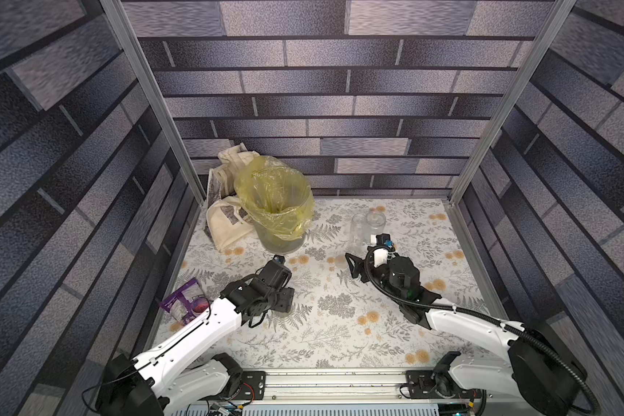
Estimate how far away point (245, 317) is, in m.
0.540
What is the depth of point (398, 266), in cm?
63.7
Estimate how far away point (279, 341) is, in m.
0.836
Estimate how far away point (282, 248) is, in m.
1.052
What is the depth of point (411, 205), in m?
1.211
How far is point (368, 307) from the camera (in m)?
0.905
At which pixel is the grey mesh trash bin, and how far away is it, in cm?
(271, 242), 103.1 cm
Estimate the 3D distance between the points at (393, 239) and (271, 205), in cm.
51.7
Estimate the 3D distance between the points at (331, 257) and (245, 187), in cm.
41.8
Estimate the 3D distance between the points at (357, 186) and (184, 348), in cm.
97.4
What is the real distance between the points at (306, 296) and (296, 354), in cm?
18.9
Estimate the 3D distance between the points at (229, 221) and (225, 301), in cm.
52.6
